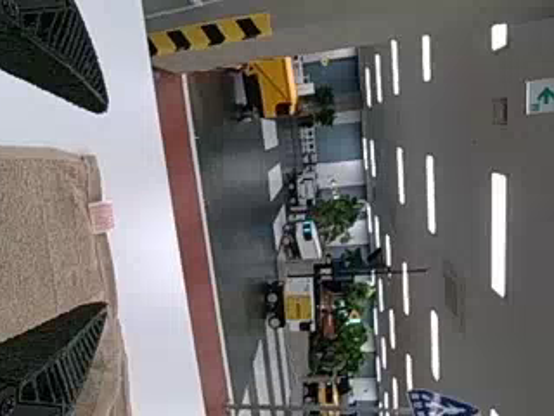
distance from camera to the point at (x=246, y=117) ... 4.65 meters
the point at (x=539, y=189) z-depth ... 3.12 meters
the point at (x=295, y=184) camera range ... 9.59 meters
